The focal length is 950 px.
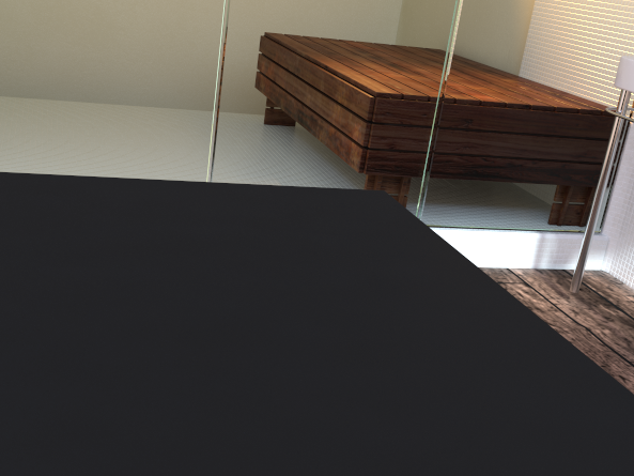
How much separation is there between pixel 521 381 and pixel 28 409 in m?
0.20

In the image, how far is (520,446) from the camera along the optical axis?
1.13 feet

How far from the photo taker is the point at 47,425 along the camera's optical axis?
32cm

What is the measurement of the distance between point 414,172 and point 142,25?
943mm

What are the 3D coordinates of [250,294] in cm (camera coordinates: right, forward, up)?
(-3, 46, -3)

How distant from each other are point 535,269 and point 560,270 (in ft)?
0.31

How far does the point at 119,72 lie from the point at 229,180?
17.6 inches

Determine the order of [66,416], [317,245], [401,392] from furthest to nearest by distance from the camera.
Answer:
[317,245]
[401,392]
[66,416]

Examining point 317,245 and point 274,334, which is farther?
point 317,245

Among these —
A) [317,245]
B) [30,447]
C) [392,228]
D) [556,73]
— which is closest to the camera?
[30,447]

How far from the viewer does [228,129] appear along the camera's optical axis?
9.15 feet

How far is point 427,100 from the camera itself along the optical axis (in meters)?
2.92

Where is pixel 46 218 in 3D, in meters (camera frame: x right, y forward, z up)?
(-0.15, 0.54, 0.01)

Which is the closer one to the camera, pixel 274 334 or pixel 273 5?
pixel 274 334

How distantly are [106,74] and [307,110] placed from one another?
59 centimetres

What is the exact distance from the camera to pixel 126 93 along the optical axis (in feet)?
8.79

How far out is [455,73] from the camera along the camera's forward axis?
291 cm

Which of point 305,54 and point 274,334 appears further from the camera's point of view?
point 305,54

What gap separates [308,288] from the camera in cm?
48

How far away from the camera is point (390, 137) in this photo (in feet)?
9.61

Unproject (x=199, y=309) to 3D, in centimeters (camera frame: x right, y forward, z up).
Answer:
(-5, 44, -3)

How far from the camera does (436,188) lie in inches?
119

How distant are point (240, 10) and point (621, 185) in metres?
1.42
